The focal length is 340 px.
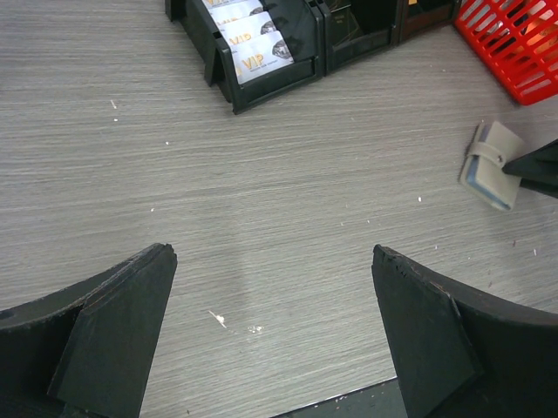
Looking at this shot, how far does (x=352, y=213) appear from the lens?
393 millimetres

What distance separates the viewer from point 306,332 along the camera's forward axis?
35.0cm

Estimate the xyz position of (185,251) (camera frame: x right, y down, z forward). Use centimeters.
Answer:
(-9.3, 4.0, 33.6)

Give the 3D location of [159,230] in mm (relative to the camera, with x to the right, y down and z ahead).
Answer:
(-117, 19, 334)

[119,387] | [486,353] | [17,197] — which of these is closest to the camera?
[486,353]

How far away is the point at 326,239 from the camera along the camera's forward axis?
37.8cm

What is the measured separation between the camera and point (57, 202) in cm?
31.5

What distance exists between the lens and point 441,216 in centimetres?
42.4

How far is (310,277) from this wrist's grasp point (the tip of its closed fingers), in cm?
22.4

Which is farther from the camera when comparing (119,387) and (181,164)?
(181,164)

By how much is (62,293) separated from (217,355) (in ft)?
0.838

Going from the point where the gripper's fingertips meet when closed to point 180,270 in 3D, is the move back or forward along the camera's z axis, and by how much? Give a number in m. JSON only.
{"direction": "forward", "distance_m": 0.182}

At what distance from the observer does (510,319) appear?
64mm

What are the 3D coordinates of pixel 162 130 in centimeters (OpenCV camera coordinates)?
(-12.2, -8.4, 35.6)

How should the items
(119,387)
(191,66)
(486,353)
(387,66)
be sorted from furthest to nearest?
(387,66), (191,66), (119,387), (486,353)

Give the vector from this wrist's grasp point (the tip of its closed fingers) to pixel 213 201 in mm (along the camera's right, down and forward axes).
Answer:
(-65, -28, 205)

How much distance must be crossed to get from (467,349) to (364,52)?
1.354ft

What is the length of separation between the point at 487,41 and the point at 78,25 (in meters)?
0.522

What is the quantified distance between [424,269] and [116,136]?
32.8cm

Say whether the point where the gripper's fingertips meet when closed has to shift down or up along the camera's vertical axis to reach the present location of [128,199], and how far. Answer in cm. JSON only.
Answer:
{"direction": "up", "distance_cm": 2.9}

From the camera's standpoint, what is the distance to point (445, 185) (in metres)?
0.436

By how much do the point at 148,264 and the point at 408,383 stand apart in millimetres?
96

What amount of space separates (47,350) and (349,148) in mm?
381

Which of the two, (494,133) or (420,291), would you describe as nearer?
(420,291)

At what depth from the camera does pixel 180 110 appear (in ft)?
1.201

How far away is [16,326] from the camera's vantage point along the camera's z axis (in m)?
0.065

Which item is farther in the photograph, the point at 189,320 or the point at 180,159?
the point at 180,159
